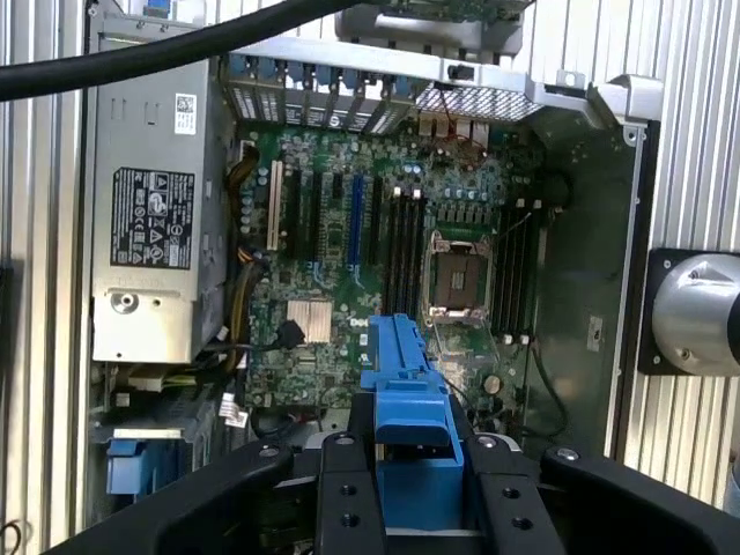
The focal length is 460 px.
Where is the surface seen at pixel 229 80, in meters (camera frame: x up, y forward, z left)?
(0.150, 0.336, 0.104)

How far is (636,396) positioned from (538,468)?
0.566 metres

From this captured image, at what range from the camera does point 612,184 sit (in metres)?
0.387

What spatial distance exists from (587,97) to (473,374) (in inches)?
11.71

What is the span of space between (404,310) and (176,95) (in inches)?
11.57

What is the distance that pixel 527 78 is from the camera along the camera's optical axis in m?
0.338

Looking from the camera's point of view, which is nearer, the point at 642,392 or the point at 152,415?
the point at 152,415

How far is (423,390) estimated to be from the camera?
0.410 ft

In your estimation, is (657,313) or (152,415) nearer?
(152,415)

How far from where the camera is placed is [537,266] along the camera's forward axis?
510mm

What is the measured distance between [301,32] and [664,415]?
2.080ft

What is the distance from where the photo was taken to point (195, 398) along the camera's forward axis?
407 millimetres

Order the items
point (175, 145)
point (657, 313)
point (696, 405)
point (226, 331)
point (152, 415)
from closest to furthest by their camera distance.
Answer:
point (175, 145) → point (152, 415) → point (226, 331) → point (657, 313) → point (696, 405)

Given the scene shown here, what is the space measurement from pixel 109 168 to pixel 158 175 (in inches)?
1.21

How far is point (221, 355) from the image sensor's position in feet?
1.360

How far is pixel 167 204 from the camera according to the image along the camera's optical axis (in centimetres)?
30.0

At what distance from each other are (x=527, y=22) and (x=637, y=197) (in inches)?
10.67

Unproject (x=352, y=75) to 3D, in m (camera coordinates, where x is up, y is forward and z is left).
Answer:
(0.156, 0.341, 0.013)

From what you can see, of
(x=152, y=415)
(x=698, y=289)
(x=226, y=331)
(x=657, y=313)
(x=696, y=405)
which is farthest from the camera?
(x=696, y=405)

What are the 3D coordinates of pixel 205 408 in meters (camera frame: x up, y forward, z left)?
(-0.108, 0.389, 0.141)

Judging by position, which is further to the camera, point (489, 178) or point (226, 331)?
point (489, 178)

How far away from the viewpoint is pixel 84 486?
30.4cm

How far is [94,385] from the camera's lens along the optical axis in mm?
308
